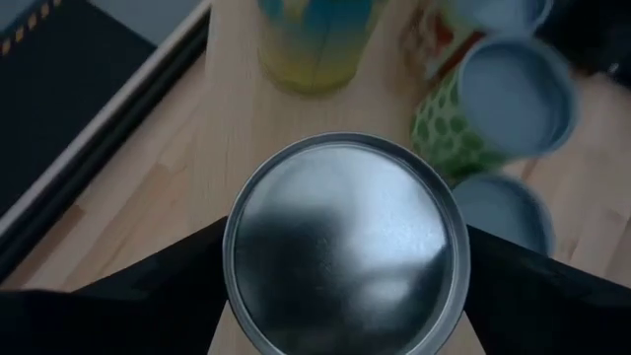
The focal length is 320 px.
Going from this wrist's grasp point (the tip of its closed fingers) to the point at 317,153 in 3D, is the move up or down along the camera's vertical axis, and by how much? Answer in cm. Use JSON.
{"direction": "up", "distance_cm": 2.7}

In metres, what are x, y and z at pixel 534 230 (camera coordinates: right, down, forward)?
(0.121, 0.027, 0.175)

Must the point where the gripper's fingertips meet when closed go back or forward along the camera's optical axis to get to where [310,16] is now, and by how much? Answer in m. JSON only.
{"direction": "forward", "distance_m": 0.024}

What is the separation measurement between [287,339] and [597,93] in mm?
525

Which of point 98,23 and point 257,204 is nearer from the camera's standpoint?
point 257,204

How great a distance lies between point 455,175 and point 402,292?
0.124 metres

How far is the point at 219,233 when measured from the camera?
9.1 cm

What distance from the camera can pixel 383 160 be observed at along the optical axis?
0.095 m

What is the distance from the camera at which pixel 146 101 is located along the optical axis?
32.6 cm

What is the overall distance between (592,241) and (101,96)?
143.6 cm

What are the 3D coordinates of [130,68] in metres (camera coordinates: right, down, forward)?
(-0.714, -0.428, 1.208)

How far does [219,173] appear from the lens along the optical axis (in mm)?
189

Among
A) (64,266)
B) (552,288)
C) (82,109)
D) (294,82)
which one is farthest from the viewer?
(82,109)

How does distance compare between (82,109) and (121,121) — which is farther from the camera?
(82,109)

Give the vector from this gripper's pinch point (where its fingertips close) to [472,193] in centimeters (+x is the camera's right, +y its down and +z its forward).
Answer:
(7.6, -1.2, 6.6)

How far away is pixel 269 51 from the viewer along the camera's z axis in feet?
0.572

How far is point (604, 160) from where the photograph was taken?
0.396 m

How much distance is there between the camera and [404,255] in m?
0.089

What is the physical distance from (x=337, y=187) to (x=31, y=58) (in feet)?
5.176

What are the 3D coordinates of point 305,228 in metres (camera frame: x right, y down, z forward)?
(-0.004, 0.014, 0.091)

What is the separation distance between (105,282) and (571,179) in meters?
0.476

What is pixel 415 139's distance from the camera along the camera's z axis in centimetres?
20.2

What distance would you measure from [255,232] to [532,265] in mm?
69

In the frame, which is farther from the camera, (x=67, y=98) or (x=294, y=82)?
(x=67, y=98)

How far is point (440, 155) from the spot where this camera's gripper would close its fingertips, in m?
0.101

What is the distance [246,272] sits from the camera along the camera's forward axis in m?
0.087

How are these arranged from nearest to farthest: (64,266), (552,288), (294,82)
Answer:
(552,288) → (294,82) → (64,266)
